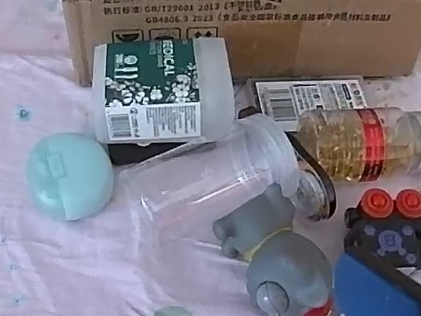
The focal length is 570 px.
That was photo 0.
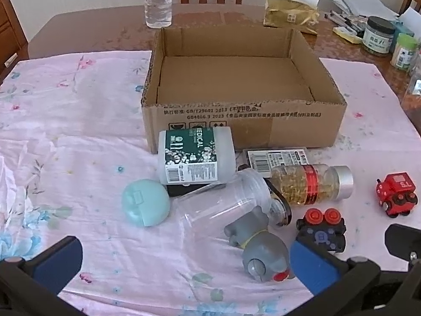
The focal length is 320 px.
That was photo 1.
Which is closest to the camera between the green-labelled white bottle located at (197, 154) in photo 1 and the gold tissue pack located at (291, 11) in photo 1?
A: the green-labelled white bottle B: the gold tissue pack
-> A
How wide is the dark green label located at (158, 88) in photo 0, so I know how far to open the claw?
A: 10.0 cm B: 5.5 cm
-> B
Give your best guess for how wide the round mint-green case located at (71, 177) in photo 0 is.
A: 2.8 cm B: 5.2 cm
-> B
